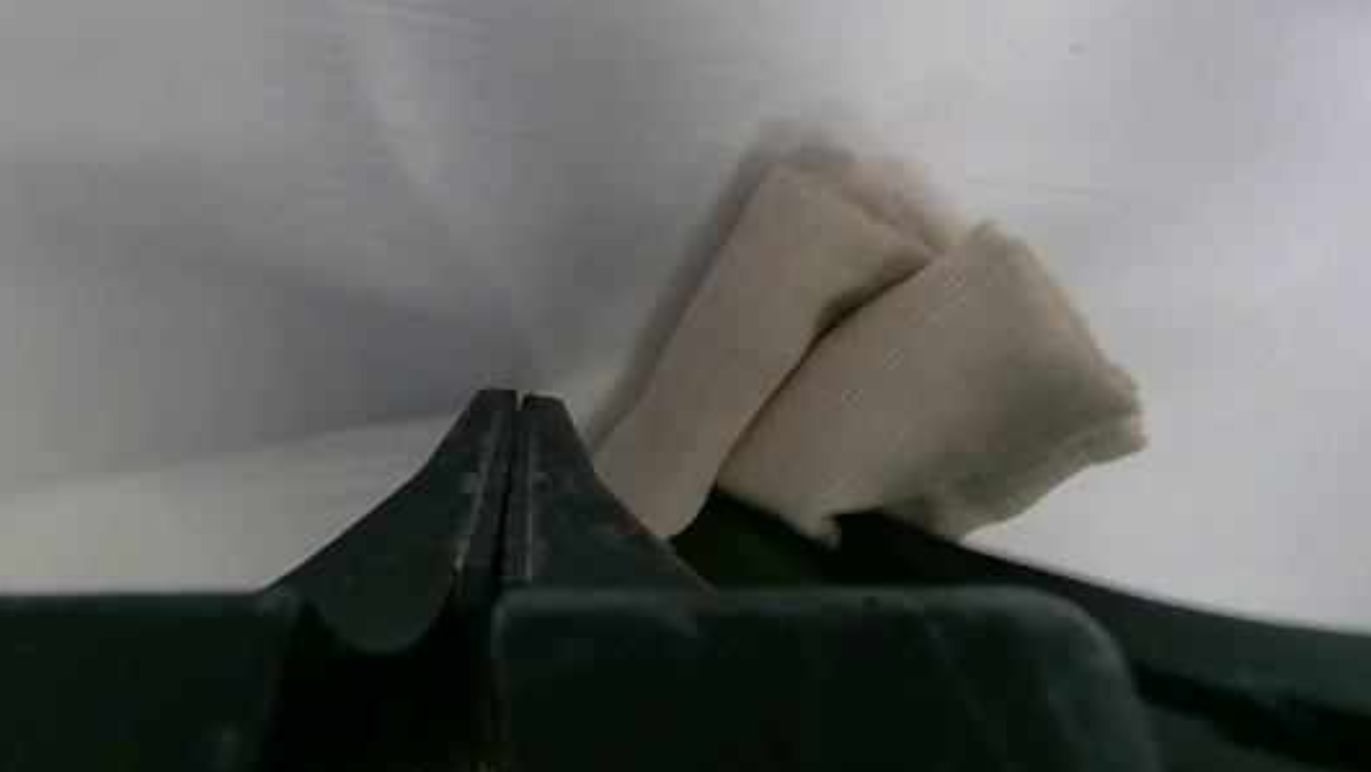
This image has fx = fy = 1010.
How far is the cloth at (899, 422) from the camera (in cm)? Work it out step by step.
True span: about 6.0 cm
Opposite edges: (694, 299), (1032, 503)
Span in pixels = sqrt((1032 - 694)^2 + (503 - 299)^2) = 395 px
Depth = focal length * true span / span in pixels = 1010 * 6.0 / 395 = 15.3 cm
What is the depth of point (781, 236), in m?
0.148
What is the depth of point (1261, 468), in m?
0.292
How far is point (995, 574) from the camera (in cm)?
14.1
